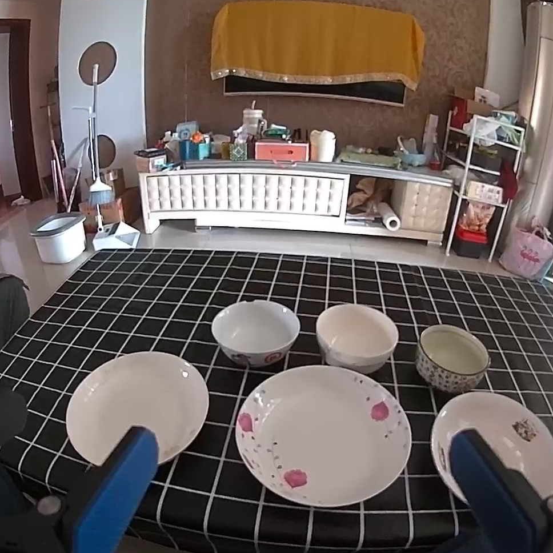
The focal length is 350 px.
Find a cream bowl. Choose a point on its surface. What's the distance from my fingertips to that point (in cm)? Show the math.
Where the fingertips would meet: at (305, 425), depth ≈ 12.9 cm
Cream bowl: at (356, 337), depth ≈ 46.7 cm
Ahead = object depth - fingertip depth = 46.7 - 12.9 = 33.8 cm
Right of the fingertips ≈ 7.2 cm
Down from the fingertips ≈ -2.5 cm
Straight-line distance = √(ahead² + right² + down²) = √(33.8² + 7.2² + (-2.5)²) = 34.6 cm
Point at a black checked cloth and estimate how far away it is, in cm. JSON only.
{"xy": [188, 290], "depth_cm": 58.6}
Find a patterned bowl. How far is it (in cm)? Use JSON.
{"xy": [452, 357], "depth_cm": 42.9}
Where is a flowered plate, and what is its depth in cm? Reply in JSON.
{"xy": [323, 433], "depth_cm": 36.7}
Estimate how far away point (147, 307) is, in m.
0.543
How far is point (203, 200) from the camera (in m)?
1.691
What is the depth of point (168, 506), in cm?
28.8
